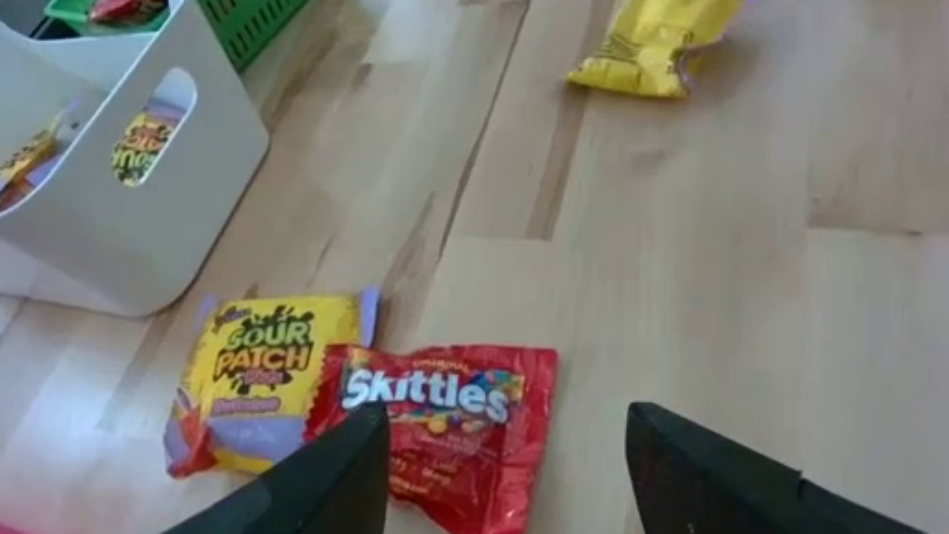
To push the red packet @ (464, 394) toward the yellow Sour Patch packet @ (675, 17), which side of the red packet @ (464, 394) does my hand go on, left or right, from the camera's view?
Answer:
left
Gust hitting the yellow Sour Patch packet @ (675, 17) on its centre-facing side: would it move left or right in the photo?
Answer:
right
Suppose the arm on whichever side of the frame is closer handles the white bin @ (99, 245). Is that the left-side arm?
Answer:
yes
